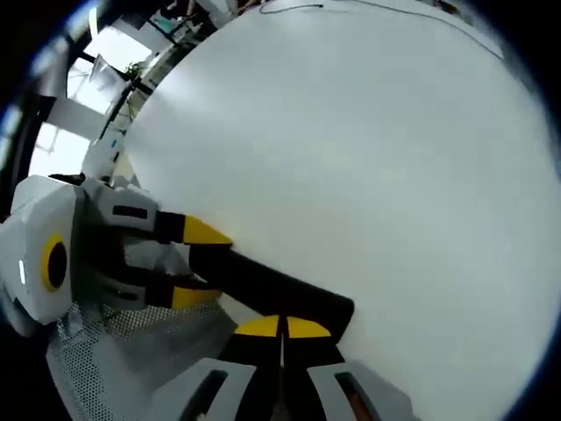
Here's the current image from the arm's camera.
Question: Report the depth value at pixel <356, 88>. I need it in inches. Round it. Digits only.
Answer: 5

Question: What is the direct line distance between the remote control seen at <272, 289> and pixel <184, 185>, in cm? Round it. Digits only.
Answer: 16

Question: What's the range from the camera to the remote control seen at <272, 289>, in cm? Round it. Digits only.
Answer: 12

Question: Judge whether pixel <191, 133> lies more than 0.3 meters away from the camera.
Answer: Nope.

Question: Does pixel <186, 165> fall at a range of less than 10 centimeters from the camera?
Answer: Nope.

